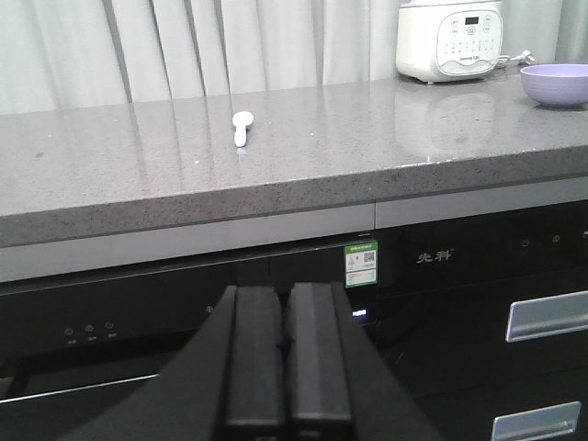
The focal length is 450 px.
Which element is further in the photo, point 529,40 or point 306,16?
point 529,40

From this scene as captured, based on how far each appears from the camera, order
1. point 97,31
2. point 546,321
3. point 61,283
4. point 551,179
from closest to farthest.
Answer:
1. point 61,283
2. point 551,179
3. point 546,321
4. point 97,31

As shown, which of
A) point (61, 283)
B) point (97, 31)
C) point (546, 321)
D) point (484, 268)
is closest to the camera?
point (61, 283)

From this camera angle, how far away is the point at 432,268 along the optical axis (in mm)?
643

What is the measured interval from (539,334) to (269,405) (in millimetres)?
777

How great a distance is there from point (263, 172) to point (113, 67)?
67.9cm

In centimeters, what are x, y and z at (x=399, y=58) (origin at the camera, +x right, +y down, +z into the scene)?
(28.0, -34.3, 109.0)

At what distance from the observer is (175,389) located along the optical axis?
0.075 meters

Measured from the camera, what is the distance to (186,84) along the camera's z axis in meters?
1.108

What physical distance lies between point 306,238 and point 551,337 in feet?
1.466

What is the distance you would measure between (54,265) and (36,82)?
702 mm

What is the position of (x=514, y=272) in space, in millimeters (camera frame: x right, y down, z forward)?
(340, 103, 668)

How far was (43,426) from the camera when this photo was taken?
0.619 meters

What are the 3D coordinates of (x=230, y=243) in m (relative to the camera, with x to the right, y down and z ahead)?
(-0.067, 0.053, 0.581)

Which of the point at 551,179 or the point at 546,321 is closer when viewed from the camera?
the point at 551,179

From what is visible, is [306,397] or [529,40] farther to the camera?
[529,40]

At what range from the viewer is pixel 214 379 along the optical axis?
0.078 meters

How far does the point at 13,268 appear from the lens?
546mm

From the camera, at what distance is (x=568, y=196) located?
0.626m

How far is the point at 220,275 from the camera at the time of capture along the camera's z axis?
1.911 feet

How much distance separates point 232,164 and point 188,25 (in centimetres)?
59.0

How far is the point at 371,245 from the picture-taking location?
1.982 feet

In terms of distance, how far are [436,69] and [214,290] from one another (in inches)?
27.88
